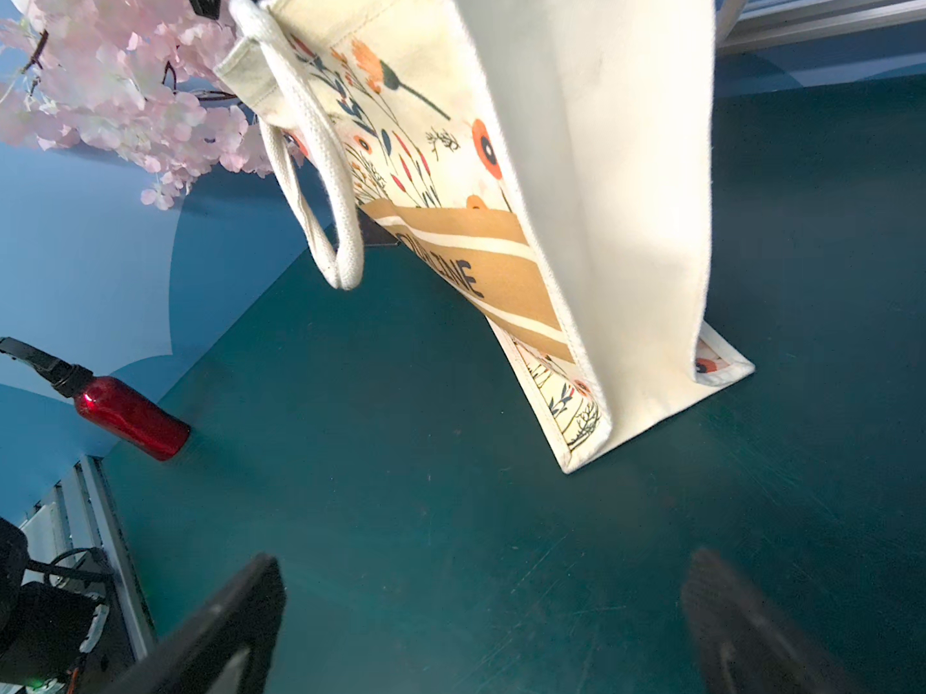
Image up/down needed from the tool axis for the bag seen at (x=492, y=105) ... Up.
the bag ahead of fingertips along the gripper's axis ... 0.127 m.
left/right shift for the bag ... Right 0.007 m.
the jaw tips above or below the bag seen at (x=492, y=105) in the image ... Below.
